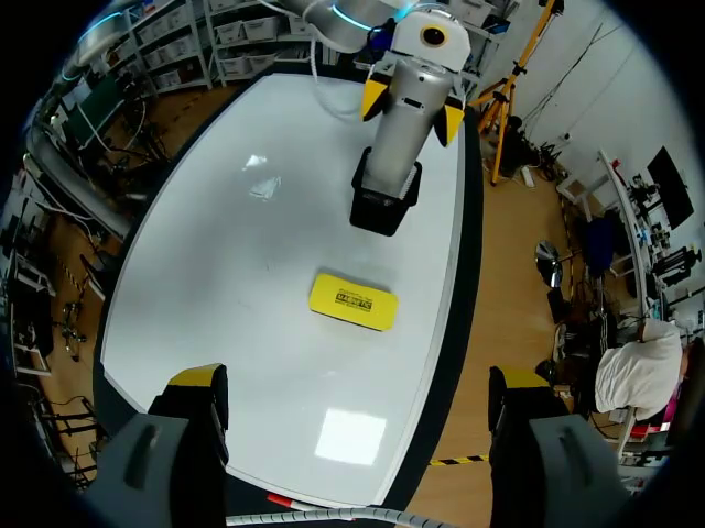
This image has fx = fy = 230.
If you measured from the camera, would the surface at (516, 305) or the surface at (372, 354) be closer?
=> The surface at (372, 354).
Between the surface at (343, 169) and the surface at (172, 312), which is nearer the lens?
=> The surface at (172, 312).
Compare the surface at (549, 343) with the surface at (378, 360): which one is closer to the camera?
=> The surface at (378, 360).
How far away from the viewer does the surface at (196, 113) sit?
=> Approximately 138.5 centimeters.
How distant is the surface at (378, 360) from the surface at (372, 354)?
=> Approximately 1.1 centimeters.
